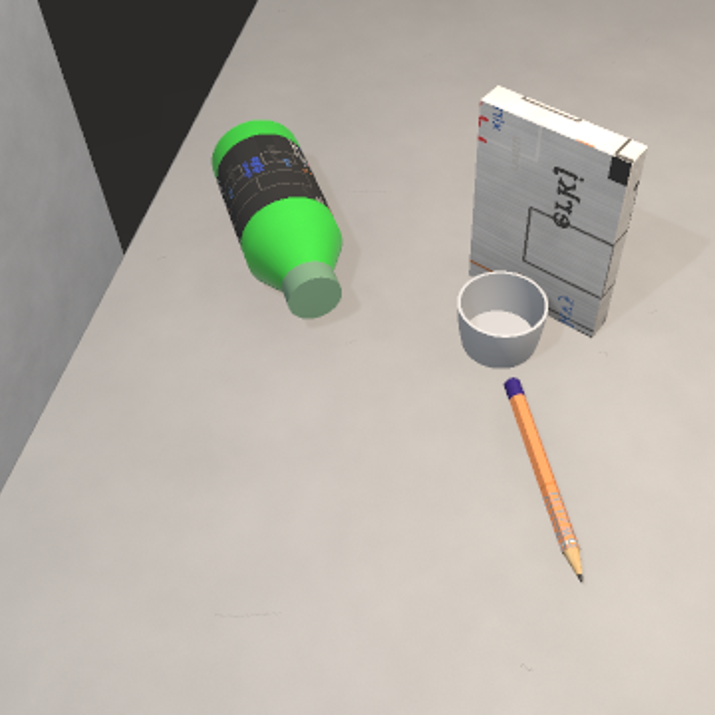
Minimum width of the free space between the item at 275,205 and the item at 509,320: 62 millimetres
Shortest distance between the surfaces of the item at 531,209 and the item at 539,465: 53 millimetres
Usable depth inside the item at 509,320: 27 millimetres
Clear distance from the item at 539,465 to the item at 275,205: 99 millimetres
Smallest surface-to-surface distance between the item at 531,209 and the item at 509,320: 7 millimetres
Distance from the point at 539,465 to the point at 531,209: 132 millimetres
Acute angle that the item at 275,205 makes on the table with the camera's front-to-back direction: 15 deg
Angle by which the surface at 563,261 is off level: 90 deg
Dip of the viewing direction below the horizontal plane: 50 deg
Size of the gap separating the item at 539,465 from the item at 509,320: 11 millimetres
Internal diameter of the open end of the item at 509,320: 45 millimetres
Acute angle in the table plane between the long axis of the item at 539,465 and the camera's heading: 6 deg
